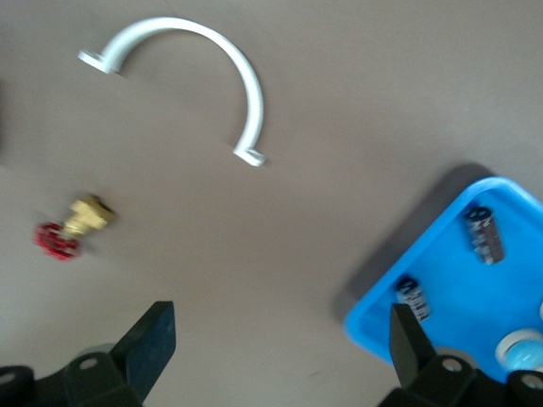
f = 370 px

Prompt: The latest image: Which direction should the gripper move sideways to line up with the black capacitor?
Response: right

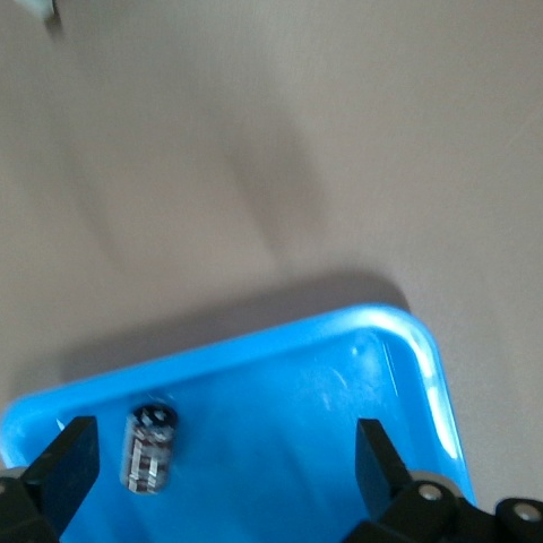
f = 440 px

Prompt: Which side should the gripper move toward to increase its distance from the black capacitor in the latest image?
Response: right

